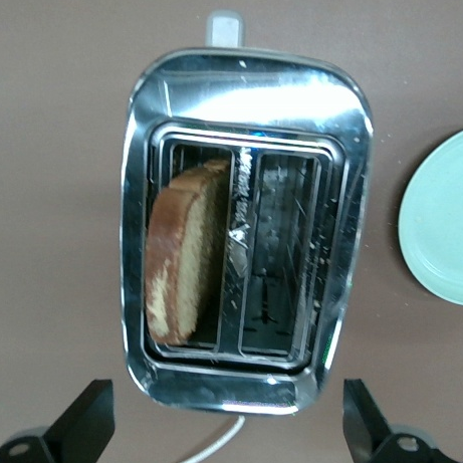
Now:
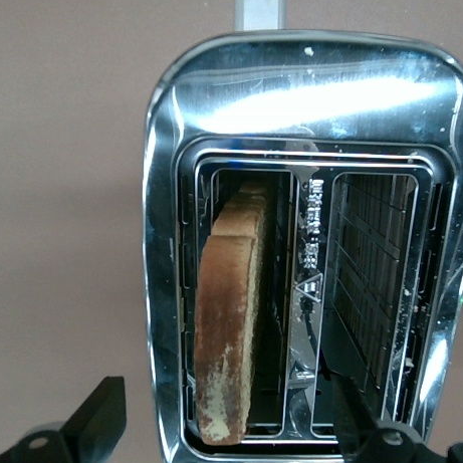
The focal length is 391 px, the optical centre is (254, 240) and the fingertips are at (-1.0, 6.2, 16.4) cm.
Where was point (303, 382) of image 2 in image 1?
[234, 310]
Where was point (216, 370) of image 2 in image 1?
[158, 276]
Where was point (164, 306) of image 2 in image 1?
[132, 241]
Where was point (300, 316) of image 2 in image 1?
[232, 257]
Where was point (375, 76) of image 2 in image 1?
[288, 84]
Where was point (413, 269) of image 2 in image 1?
[317, 228]
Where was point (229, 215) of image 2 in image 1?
[184, 177]
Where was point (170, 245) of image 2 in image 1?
[139, 195]
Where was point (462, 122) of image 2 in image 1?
[351, 120]
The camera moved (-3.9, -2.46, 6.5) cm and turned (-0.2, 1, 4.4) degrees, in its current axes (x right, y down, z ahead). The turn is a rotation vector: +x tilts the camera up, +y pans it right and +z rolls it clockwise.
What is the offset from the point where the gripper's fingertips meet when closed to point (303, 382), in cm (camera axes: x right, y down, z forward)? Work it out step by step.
Same point in image 1: (234, 310)
Lens distortion: small
With the camera's turn undone = (234, 310) rotated by (0.2, -1, -4.4) degrees = (233, 310)
Disparity in y = 310 − 382 = -72 px
Pixels from centre = 310 − 240 = 70 px
Depth = (focal length × move down − pixels from centre × move ahead) / disparity = (391 × (-2.46) − 70 × 6.5) / (-72) = (-961.86 − 455) / (-72) = -1416.86 / (-72) = 19.7 cm
Right of the camera = (x − centre x) × depth / focal length = (303 − 254) × 19.7 / 391 = 2.5 cm
Down from the camera = (y − centre y) × depth / focal length = (382 − 240) × 19.7 / 391 = 7.2 cm
From the fingertips = (right, down, depth) − fingertips = (2.5, 7.2, 19.7) − (-1.0, 6.2, 16.4) = (3.5, 1.0, 3.3) cm
If I closed now, would that point be between the fingertips? no
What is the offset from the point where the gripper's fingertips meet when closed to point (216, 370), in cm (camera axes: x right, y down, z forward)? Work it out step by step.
Same point in image 1: (158, 276)
Lens distortion: small
With the camera's turn undone = (158, 276) rotated by (0.2, -1, -4.4) degrees = (154, 282)
Disparity in y = 282 − 370 = -88 px
Pixels from centre = 282 − 240 = 42 px
Depth = (focal length × move down − pixels from centre × move ahead) / disparity = (391 × (-2.46) − 42 × 6.5) / (-88) = (-961.86 − 273) / (-88) = -1234.86 / (-88) = 14.0 cm
Right of the camera = (x − centre x) × depth / focal length = (216 − 254) × 14.0 / 391 = -1.4 cm
Down from the camera = (y − centre y) × depth / focal length = (370 − 240) × 14.0 / 391 = 4.7 cm
From the fingertips = (right, down, depth) − fingertips = (-1.4, 4.7, 14.0) − (-1.0, 6.2, 16.4) = (-0.4, -1.5, -2.4) cm
If I closed now, would that point be between the fingertips? maybe
